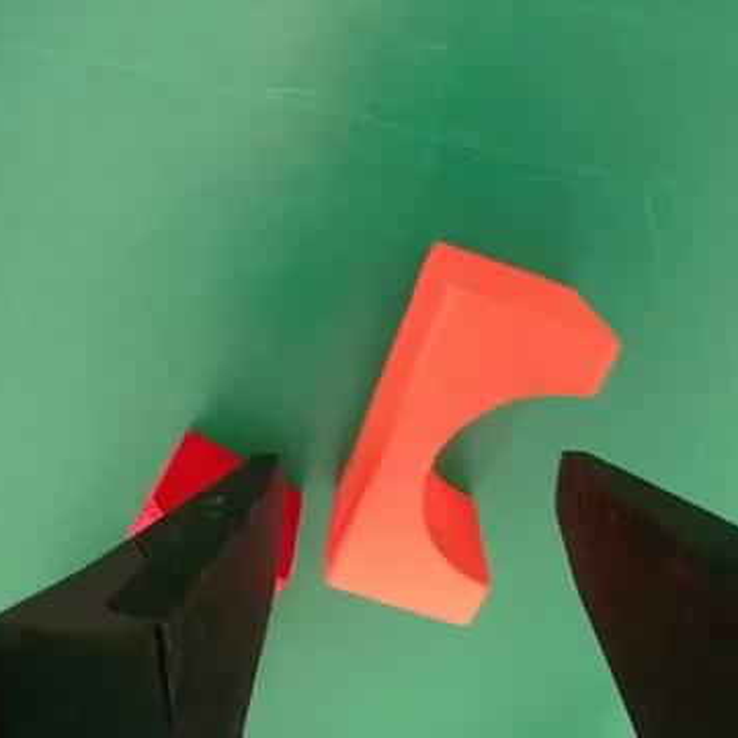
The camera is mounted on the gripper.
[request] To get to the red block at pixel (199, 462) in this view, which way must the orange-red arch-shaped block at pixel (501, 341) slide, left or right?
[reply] left
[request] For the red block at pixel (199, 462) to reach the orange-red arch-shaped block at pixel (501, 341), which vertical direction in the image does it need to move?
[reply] up
